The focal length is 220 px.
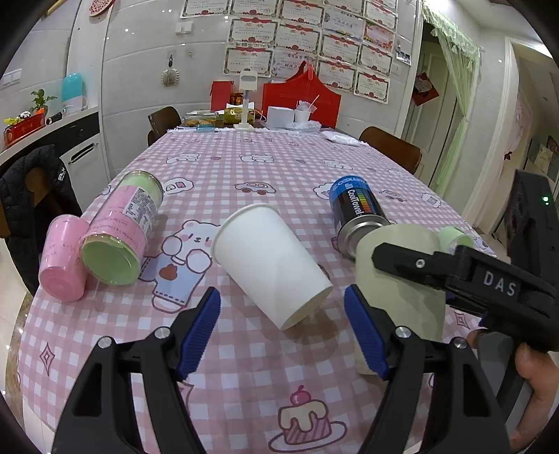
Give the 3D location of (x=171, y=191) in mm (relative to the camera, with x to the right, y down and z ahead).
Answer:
(-181, -70, 316)

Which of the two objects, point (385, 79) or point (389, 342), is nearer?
point (389, 342)

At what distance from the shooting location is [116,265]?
151 millimetres

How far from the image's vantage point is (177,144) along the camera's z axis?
53.0cm

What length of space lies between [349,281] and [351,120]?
1.380 metres

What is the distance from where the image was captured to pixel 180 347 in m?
0.067

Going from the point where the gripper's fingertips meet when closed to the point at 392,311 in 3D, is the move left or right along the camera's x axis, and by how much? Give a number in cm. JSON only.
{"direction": "right", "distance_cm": 6.9}

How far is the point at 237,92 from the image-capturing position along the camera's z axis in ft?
3.365

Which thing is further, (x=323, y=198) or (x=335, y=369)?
(x=323, y=198)

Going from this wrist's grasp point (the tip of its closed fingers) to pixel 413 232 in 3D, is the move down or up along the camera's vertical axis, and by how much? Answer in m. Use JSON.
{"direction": "up", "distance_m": 0.036}

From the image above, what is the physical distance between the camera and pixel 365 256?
15.4 cm

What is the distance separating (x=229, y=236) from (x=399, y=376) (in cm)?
14.0

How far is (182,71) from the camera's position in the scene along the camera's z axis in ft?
2.860

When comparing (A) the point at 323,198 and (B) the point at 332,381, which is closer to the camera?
(B) the point at 332,381

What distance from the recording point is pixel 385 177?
1.704 ft

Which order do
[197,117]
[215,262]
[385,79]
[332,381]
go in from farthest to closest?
[385,79], [197,117], [215,262], [332,381]

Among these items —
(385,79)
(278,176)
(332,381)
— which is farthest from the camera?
(385,79)

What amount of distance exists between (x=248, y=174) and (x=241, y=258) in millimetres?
280

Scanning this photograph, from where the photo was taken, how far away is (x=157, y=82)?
86.9 cm

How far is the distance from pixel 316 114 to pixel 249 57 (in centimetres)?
52.8

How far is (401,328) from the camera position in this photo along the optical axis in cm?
7.0

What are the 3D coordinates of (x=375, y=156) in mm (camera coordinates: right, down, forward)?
(338, -278, 690)

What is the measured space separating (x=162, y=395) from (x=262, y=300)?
4.19 inches

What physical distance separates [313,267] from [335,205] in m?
0.141

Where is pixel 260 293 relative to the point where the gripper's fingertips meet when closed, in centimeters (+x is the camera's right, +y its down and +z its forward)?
(-1.4, 0.7, 1.5)

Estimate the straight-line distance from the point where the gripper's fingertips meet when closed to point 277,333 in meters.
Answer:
0.058

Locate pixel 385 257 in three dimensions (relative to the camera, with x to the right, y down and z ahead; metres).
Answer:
(0.066, 0.015, 0.125)
